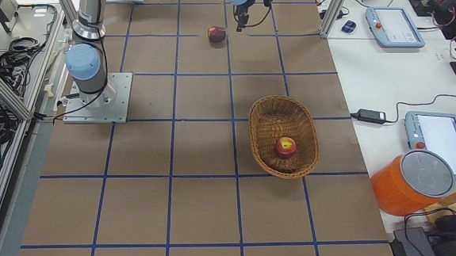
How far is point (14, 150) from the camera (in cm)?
185.8
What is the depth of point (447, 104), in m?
1.303
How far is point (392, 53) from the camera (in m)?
1.456
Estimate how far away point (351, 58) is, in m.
1.441
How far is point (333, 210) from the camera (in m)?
0.996
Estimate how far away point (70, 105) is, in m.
1.203
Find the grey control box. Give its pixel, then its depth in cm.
(1, 5), 219.7 cm
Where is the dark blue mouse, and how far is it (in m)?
(350, 26), 1.520 m
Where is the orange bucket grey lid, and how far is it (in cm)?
(411, 182), 90.9 cm
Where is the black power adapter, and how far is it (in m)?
(364, 115), 1.259 m
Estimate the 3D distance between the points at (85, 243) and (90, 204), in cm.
13.0
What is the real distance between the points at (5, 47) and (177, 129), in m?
1.951
